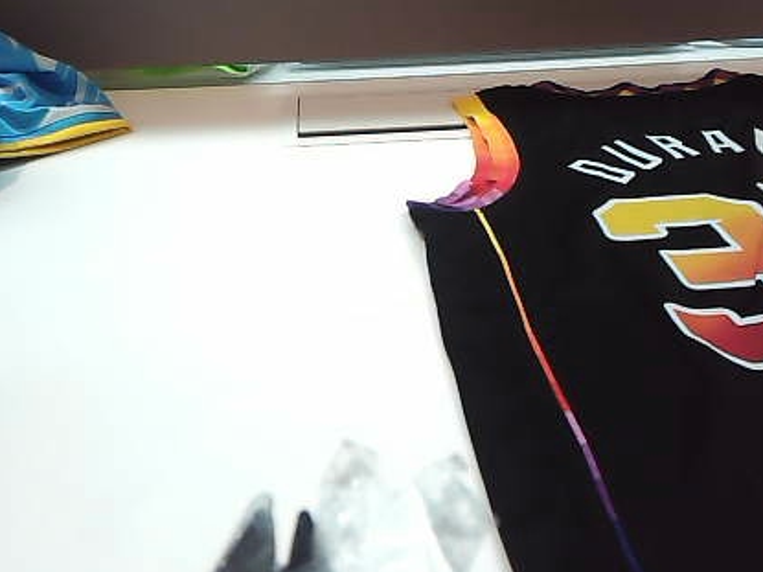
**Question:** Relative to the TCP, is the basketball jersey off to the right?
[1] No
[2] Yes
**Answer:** 2

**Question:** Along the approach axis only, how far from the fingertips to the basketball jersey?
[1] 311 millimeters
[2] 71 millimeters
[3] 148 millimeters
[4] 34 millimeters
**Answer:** 1

